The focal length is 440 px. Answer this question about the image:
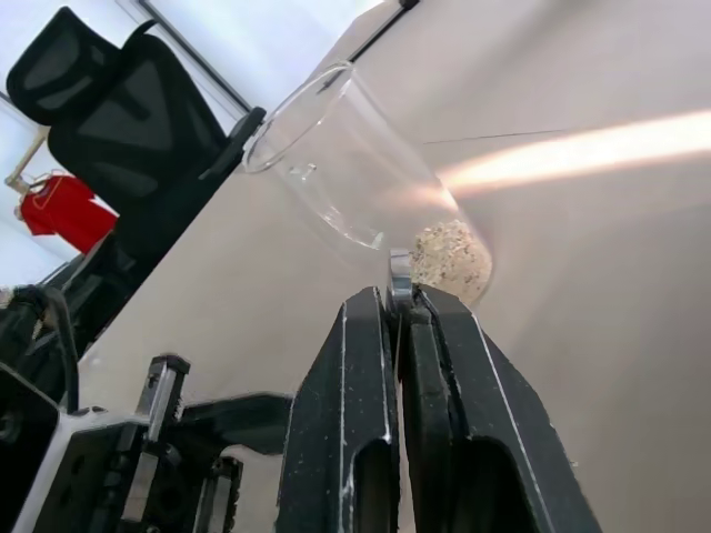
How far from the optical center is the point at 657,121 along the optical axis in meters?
0.22

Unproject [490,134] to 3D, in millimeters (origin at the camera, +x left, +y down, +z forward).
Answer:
(-98, -92, 303)

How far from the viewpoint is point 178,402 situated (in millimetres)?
157

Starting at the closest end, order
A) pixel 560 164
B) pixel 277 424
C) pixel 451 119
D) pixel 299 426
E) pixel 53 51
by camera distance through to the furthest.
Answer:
pixel 299 426 < pixel 277 424 < pixel 560 164 < pixel 451 119 < pixel 53 51

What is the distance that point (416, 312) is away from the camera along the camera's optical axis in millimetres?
79

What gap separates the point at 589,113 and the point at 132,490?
0.28 metres

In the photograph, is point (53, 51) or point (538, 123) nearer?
point (538, 123)

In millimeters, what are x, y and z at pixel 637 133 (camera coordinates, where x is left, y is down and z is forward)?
(-146, -68, 221)

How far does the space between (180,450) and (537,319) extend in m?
0.15

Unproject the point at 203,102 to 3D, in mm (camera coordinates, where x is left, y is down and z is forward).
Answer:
(352, -400, 1060)

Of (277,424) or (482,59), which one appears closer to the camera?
(277,424)

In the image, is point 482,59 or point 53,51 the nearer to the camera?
point 482,59

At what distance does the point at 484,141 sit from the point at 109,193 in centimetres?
120.7

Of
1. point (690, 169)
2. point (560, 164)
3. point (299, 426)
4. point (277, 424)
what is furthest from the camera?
point (560, 164)

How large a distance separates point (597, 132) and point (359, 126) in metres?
0.15

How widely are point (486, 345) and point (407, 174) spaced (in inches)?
5.33

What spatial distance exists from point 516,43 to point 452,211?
0.721ft

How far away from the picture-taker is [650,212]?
19.1 centimetres

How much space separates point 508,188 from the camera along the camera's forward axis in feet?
0.85

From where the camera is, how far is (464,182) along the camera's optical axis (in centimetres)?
29.0

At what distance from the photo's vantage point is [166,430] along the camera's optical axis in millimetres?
143

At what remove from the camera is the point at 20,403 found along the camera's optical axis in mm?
121

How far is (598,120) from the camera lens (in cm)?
24.4
